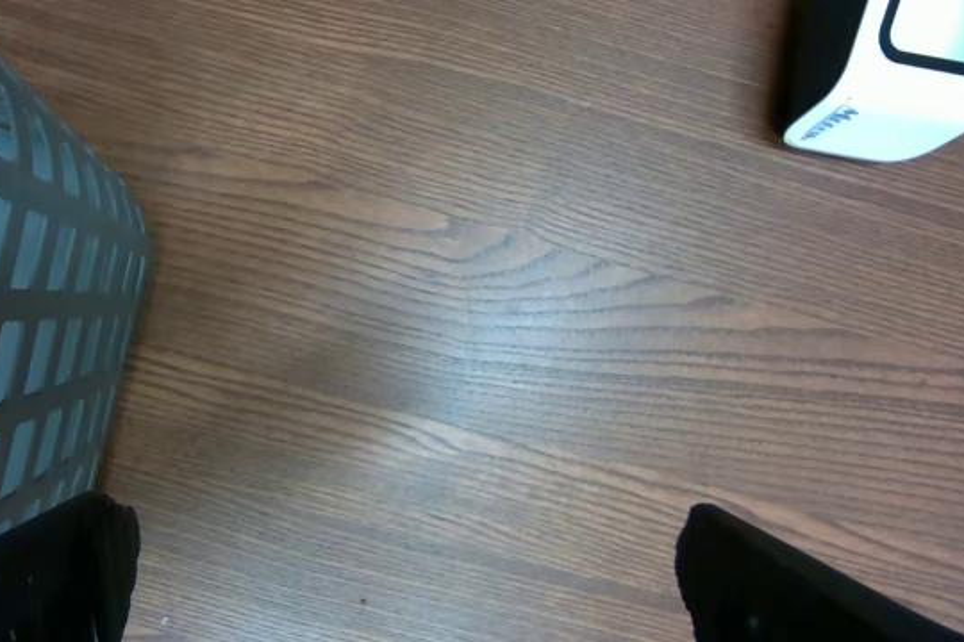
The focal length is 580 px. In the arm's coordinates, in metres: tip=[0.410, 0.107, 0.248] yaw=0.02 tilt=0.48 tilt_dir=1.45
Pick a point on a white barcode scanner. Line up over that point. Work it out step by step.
White barcode scanner: at (879, 107)
Going straight down, the gripper lands at: (370, 386)
Error right in the picture ≈ 0.272 m
Error up in the picture ≈ 0.157 m
Picture right, in the arm's axes = (cos(yaw), sin(yaw)) = (cos(0.02), sin(0.02)) = (1.000, 0.020)
Picture up, in the arm's axes = (-sin(yaw), cos(yaw)) = (-0.020, 1.000)
Move = error right × picture right + error up × picture up = 0.272 × (1.000, 0.020) + 0.157 × (-0.020, 1.000) = (0.269, 0.162) m
New position = tip + move = (0.410, 0.107) + (0.269, 0.162) = (0.679, 0.269) m
Distance to move = √(0.269² + 0.162²) = 0.314 m
Lined up already (within 0.02 m)? 0.314 ≥ 0.02, so no
